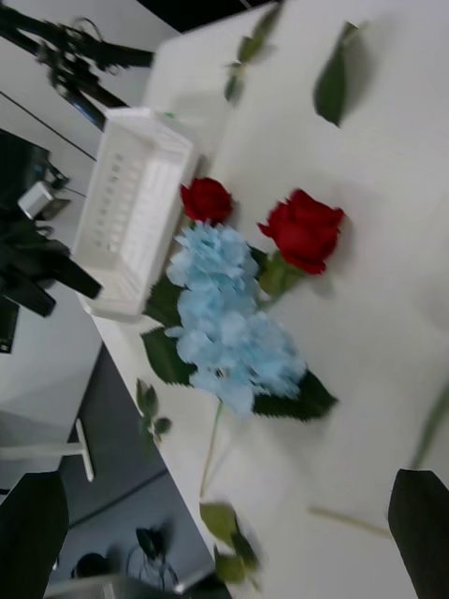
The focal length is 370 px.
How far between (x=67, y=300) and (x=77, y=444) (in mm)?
1213

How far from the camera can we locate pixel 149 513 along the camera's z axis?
2048mm

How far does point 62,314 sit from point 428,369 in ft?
9.017

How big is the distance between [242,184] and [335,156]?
0.166m

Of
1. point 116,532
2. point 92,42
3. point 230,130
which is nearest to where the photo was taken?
point 230,130

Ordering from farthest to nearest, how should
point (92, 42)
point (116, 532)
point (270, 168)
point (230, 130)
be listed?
point (116, 532) > point (92, 42) > point (230, 130) > point (270, 168)

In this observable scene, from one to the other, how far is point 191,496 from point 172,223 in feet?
1.462

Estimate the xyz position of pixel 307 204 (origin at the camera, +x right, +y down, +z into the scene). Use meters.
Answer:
(0.090, -0.099, 0.378)

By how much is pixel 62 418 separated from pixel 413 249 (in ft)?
10.935

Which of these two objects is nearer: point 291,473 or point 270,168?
point 291,473

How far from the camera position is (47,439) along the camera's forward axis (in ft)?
10.206

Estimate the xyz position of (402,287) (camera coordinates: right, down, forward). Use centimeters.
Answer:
(16.5, -1.2, 32.9)

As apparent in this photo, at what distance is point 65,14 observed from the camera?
6.003 feet

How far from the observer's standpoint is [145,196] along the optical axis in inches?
32.34

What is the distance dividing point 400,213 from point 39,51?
1032 millimetres

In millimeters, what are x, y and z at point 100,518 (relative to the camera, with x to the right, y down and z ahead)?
(-832, 1524, 2542)

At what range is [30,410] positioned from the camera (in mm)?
2911

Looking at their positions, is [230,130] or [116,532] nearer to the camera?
[230,130]

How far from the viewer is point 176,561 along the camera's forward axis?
70.27 inches

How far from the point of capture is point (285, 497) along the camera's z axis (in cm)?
39.8

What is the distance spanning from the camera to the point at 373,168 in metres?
0.373

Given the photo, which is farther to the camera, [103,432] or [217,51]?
[103,432]

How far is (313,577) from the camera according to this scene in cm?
35.7
